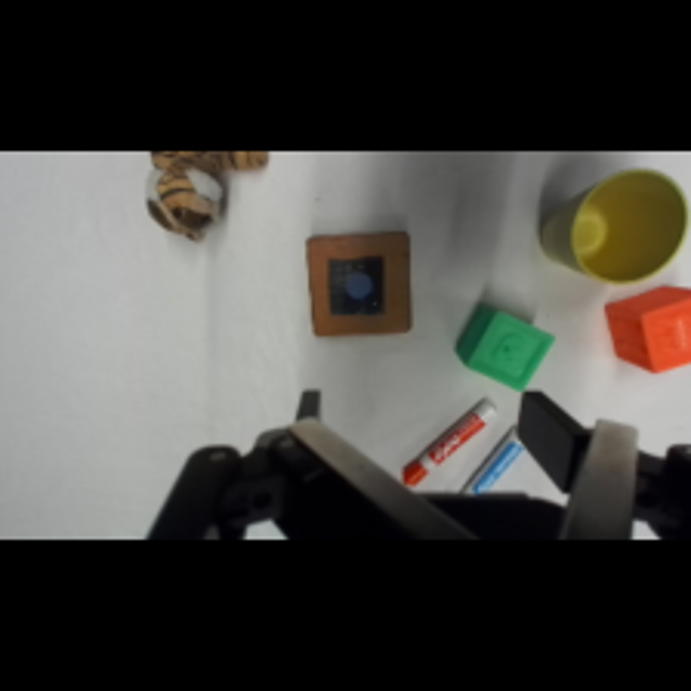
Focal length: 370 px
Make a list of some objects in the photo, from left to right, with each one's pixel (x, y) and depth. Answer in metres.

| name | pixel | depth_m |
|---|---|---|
| tiger plush toy | [186, 192] | 0.304 |
| brown square coaster | [359, 282] | 0.326 |
| red marker | [470, 424] | 0.377 |
| green cube block | [501, 347] | 0.320 |
| blue marker | [510, 448] | 0.383 |
| yellow cup | [630, 226] | 0.313 |
| orange cube block | [652, 331] | 0.309 |

